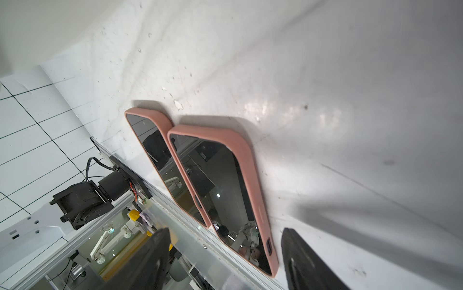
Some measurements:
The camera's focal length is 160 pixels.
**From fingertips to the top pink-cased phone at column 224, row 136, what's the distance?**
55 mm

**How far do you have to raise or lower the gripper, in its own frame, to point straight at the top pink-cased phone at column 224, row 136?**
up 52 mm

